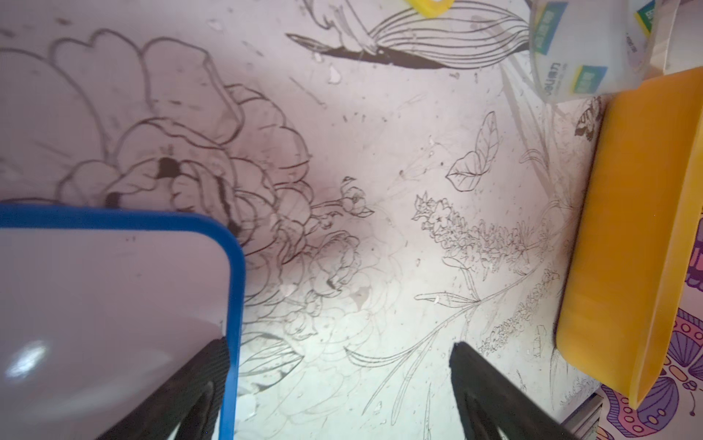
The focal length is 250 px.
(1) need to line up on the tape roll at (x=589, y=37), how much each way
A. 17.0 centimetres right, 11.3 centimetres down
B. 17.0 centimetres right, 11.3 centimetres up
C. 17.0 centimetres left, 11.3 centimetres down
D. 17.0 centimetres left, 11.3 centimetres up
Solution: B.
(2) remaining fingertip advance to the tape roll at (x=589, y=37)?
A. 7.4 centimetres
B. 2.2 centimetres
C. 4.0 centimetres
D. 13.7 centimetres
Solution: D.
